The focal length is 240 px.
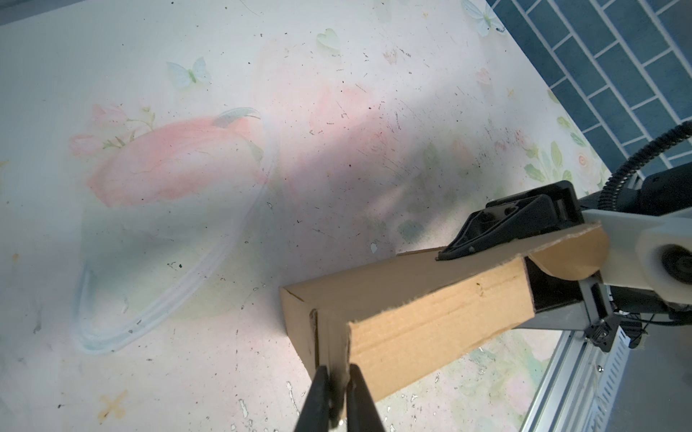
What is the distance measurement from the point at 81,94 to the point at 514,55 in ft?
2.289

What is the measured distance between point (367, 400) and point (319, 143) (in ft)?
0.963

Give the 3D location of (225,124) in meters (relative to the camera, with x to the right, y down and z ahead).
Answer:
(-0.131, -0.122, 0.284)

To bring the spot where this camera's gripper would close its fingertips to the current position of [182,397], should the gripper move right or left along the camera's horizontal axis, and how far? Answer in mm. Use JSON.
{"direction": "left", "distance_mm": 142}

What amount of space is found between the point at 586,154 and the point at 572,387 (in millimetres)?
429

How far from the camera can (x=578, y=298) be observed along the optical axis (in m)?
0.174

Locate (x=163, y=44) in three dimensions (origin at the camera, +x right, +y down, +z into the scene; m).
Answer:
(-0.200, -0.208, 0.281)

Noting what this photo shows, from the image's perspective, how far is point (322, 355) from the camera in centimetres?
11.1

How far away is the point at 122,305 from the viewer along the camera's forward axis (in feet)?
0.733

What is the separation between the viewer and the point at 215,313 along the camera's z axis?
0.245m

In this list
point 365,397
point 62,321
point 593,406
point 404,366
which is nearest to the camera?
point 365,397

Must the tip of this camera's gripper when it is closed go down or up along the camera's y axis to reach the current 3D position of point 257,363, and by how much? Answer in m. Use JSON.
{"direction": "down", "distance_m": 0.071}

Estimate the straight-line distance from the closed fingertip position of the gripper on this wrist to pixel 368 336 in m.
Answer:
0.032

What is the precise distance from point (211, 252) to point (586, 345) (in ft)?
1.903

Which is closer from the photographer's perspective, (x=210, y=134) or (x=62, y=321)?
(x=62, y=321)

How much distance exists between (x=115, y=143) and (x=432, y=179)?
0.388 metres

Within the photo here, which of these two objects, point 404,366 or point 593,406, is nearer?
point 404,366

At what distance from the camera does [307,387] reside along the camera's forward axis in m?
0.258

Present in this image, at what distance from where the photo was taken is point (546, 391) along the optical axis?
35.5cm

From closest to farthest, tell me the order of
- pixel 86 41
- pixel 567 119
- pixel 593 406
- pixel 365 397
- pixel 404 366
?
pixel 365 397 < pixel 404 366 < pixel 86 41 < pixel 593 406 < pixel 567 119

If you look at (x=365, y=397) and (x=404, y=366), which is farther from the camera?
(x=404, y=366)

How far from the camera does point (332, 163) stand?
31.8cm

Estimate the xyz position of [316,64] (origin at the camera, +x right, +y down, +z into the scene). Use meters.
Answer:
(-0.028, -0.225, 0.340)

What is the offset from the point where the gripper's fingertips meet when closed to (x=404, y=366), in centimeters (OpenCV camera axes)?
(3.7, 1.3, 3.4)

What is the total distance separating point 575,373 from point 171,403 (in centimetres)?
55.1

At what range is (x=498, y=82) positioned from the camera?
0.460 metres

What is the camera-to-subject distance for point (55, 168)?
0.228 meters
